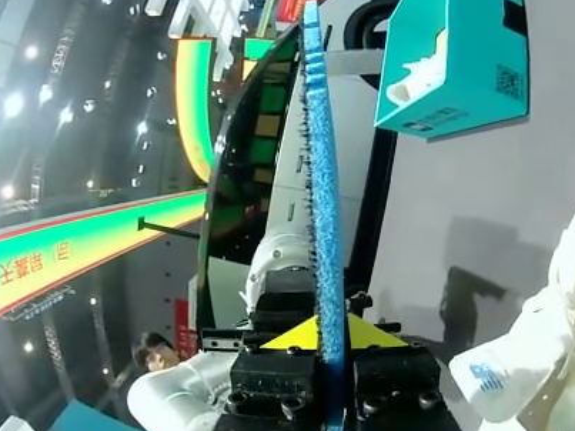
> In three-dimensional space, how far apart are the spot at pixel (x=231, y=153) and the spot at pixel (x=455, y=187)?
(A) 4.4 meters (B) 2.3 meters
B
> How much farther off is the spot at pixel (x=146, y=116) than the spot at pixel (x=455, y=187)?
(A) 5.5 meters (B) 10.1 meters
A
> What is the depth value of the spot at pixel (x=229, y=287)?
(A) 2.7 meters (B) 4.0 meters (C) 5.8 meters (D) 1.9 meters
A
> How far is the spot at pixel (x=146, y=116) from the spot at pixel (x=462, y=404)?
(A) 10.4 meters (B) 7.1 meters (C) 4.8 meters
B
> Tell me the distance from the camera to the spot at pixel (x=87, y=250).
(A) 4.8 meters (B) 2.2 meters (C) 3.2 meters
A
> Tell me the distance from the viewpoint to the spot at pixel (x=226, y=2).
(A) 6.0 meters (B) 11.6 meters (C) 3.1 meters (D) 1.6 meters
A
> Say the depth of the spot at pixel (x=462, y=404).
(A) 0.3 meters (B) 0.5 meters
A
